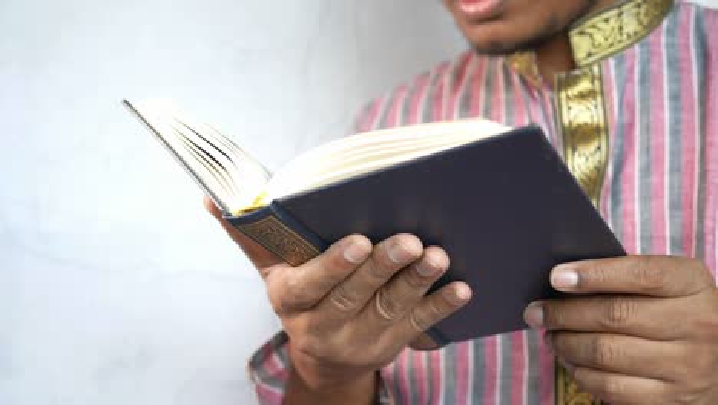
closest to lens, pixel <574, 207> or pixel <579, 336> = pixel <574, 207>
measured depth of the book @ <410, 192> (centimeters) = 65
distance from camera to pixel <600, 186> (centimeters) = 95
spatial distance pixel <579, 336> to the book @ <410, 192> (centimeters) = 17
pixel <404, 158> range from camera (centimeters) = 64
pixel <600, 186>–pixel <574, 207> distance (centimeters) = 30
